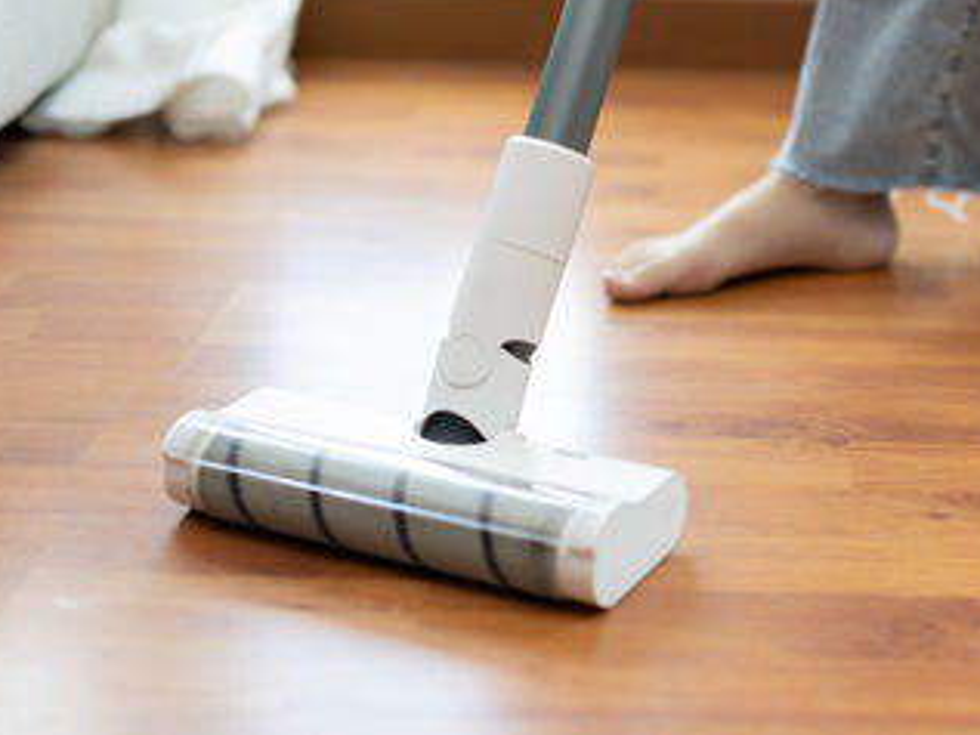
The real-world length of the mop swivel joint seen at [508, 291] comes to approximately 0.5 ft.
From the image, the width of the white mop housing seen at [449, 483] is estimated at 0.8 ft.
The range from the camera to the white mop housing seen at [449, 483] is 4.1 ft.
